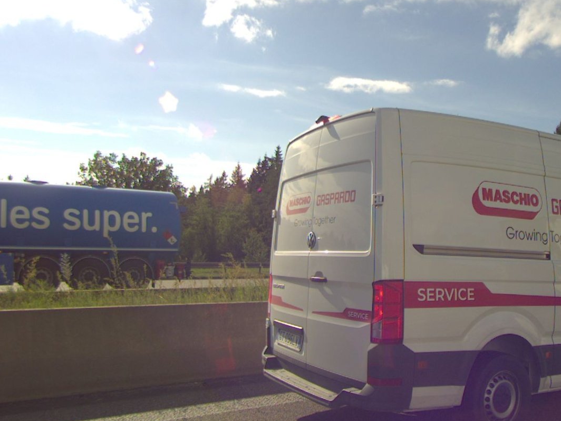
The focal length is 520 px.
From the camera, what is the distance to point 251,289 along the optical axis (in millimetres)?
3262

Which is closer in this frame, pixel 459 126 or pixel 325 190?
pixel 325 190

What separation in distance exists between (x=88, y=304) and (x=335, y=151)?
4.24m

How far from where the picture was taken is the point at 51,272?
573 centimetres

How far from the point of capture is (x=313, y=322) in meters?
3.22

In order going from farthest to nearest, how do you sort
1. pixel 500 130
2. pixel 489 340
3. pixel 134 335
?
pixel 134 335, pixel 500 130, pixel 489 340

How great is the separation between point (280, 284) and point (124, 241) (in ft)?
47.6

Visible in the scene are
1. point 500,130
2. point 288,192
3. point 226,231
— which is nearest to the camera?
point 288,192

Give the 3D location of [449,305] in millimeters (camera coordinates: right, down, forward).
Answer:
(1254, 675, 3731)

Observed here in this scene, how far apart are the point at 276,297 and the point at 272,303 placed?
0.07 meters

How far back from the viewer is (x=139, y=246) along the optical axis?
1699 cm

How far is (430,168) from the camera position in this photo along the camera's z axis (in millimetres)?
3846

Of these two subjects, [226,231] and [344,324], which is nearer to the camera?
[344,324]

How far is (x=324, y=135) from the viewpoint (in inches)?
136

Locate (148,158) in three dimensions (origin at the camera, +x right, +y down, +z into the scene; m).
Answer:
(-15.89, -6.08, 65.07)

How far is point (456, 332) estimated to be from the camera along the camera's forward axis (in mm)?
3725

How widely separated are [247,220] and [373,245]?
0.86m

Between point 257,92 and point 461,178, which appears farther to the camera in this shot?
point 461,178

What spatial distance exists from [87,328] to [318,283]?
345 centimetres

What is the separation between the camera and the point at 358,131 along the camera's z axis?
359 centimetres

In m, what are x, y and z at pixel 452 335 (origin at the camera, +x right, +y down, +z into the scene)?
(1.28, 0.89, 3.71)

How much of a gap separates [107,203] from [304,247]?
14.4 metres

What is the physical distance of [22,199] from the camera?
1557cm
